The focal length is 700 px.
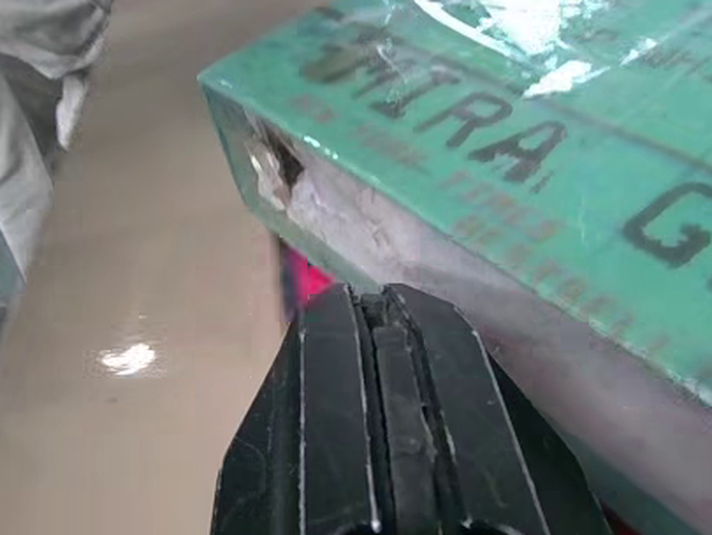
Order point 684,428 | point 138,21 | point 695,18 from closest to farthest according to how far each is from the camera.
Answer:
point 684,428 → point 695,18 → point 138,21

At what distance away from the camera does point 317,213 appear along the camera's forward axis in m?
0.125

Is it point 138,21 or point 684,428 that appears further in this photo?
point 138,21

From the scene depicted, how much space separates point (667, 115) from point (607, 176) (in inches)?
0.71

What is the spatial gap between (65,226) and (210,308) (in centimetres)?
5.5

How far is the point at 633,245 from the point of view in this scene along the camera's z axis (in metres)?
0.086

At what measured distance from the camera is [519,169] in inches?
3.88

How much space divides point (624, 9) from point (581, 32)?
0.035 feet

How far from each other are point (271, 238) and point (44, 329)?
2.11 inches

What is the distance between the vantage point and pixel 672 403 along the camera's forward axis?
7.7 centimetres

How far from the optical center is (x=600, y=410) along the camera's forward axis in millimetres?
89

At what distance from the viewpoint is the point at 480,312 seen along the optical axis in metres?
0.095

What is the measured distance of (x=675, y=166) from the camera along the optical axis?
9.6cm

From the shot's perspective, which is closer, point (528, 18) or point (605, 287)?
point (605, 287)

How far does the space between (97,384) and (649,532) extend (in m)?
0.098

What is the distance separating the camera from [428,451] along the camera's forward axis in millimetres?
64

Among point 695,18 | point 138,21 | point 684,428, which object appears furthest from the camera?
point 138,21

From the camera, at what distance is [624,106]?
0.352 feet

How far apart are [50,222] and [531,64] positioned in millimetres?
123

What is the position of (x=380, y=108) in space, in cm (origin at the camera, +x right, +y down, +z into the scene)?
(0.4, -2.7, 11.5)

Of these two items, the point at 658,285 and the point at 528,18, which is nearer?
the point at 658,285

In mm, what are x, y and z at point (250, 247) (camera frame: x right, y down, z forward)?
(-23, -4, 152)

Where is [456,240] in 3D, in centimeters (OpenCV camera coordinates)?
(1.3, -0.4, 9.0)
